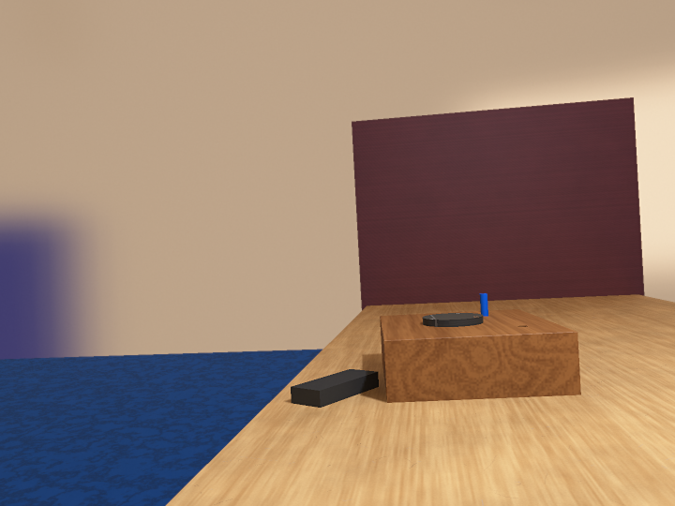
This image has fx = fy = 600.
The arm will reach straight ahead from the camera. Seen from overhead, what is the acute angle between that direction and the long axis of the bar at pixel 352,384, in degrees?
39°
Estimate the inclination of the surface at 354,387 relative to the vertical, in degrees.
0°
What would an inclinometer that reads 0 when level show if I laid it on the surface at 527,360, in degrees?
90°
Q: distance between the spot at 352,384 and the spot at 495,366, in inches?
4.6 inches
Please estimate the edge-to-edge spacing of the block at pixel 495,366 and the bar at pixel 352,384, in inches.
0.2 inches
